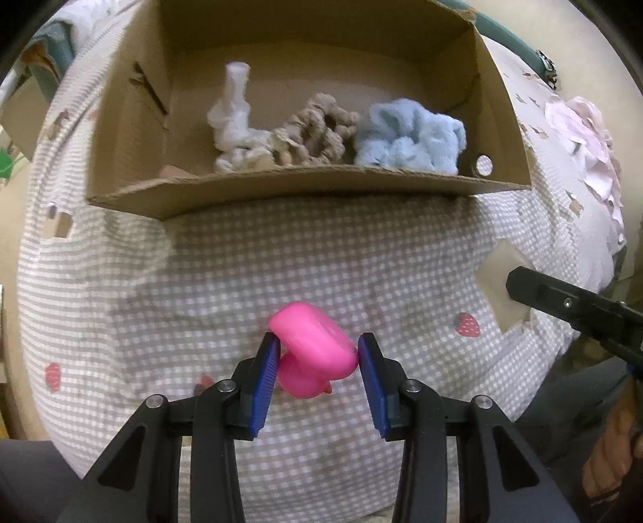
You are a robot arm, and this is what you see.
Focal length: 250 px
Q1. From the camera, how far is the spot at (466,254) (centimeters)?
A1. 17.9 cm

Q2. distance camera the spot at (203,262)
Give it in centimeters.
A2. 14.2 cm

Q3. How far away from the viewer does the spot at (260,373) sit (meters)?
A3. 0.087 m

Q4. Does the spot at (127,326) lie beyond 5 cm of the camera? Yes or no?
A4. yes

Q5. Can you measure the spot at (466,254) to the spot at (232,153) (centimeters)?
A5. 20.0 cm

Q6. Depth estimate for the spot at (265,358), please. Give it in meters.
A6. 0.097 m

